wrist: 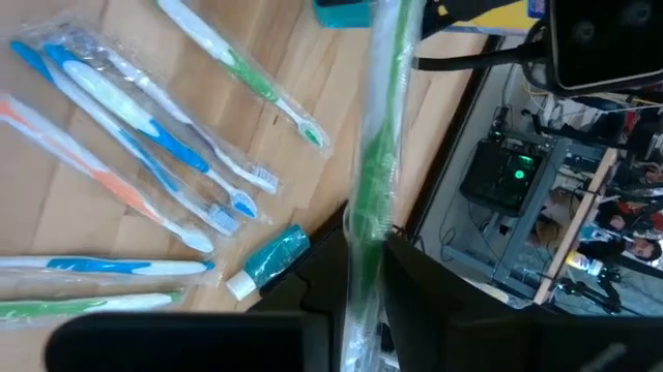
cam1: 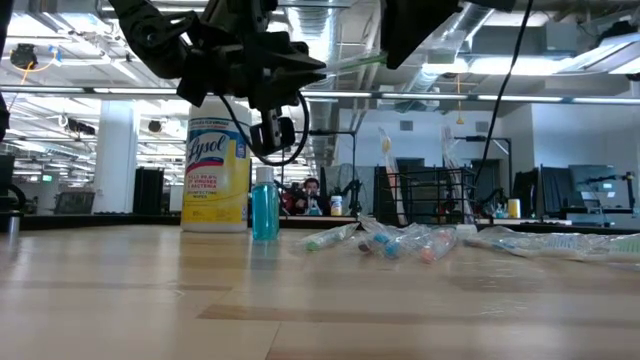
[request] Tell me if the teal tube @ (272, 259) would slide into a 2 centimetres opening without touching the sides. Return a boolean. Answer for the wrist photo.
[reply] false
